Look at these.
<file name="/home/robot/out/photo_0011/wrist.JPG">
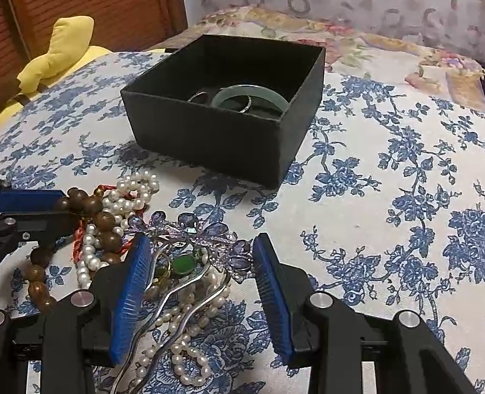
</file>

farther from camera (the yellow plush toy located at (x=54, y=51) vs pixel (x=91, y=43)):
pixel (x=91, y=43)
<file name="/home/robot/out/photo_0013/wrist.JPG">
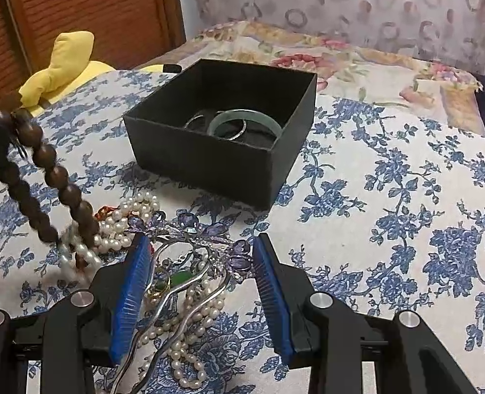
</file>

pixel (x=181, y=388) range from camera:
14.0 centimetres
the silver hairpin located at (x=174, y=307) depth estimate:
17.4 centimetres
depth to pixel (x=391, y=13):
152.4 centimetres
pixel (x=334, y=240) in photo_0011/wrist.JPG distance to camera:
17.8 centimetres
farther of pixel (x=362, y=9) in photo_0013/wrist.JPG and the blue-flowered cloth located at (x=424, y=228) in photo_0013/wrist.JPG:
pixel (x=362, y=9) in photo_0013/wrist.JPG
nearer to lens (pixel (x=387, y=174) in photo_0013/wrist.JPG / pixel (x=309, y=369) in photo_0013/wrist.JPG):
pixel (x=309, y=369) in photo_0013/wrist.JPG
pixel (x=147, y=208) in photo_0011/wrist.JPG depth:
20.3 centimetres
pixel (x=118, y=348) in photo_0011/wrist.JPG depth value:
6.7 centimetres
